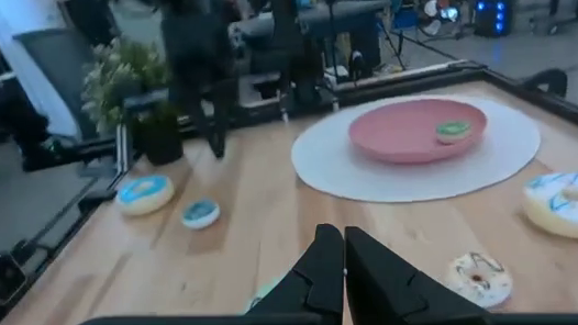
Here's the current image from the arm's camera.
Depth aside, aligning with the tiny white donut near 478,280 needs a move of 12 centimetres right and 12 centimetres down.
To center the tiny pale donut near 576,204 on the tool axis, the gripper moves 23 centimetres right and 8 centimetres down.
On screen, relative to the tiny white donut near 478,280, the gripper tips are higher.
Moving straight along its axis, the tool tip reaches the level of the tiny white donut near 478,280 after 14 centimetres.
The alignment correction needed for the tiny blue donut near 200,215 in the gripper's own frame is 15 centimetres left and 15 centimetres down.
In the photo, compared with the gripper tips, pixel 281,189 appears higher.
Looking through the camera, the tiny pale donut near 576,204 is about 31 centimetres away.
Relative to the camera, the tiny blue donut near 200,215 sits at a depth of 45 centimetres.
